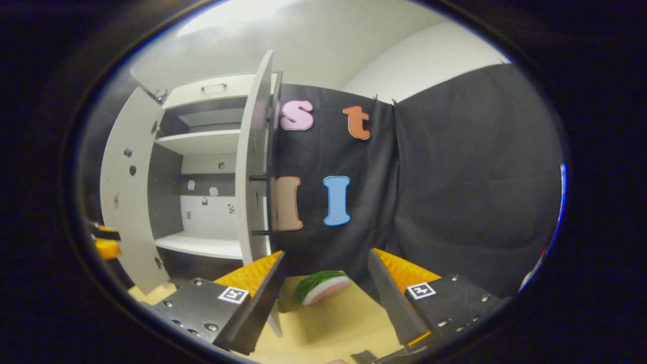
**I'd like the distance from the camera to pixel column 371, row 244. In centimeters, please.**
Roughly 90.5 centimeters.

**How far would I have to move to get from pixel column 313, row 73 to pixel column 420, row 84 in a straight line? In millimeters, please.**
Roughly 1496 millimeters.

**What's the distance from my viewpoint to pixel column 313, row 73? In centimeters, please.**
Roughly 170.7 centimeters.

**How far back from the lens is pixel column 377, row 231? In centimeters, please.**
Roughly 91.9 centimeters.

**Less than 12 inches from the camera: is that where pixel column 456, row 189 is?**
No.

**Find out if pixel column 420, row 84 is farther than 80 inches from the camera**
No.

